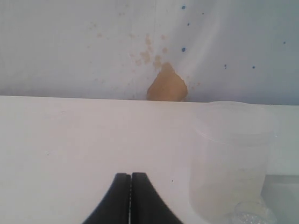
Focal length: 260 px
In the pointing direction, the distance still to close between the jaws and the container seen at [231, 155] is 15.9 cm.
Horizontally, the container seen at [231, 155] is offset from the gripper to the right.
